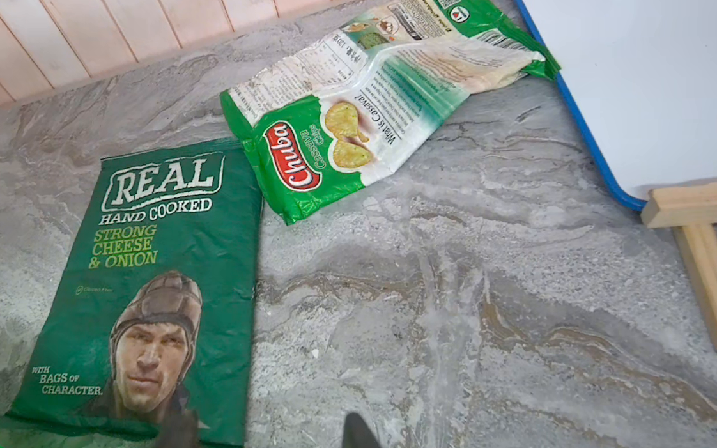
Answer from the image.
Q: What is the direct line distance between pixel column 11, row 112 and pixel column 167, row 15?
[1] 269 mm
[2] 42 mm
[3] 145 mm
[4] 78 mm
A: 1
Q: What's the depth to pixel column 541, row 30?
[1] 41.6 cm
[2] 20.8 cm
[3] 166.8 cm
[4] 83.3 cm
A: 1
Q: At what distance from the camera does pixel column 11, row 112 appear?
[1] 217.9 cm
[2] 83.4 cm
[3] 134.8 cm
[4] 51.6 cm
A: 4
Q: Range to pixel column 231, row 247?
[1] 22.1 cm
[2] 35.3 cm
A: 2
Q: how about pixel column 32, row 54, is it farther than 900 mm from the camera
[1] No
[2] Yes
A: 1
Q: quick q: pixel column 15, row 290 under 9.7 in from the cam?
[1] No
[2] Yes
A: 1
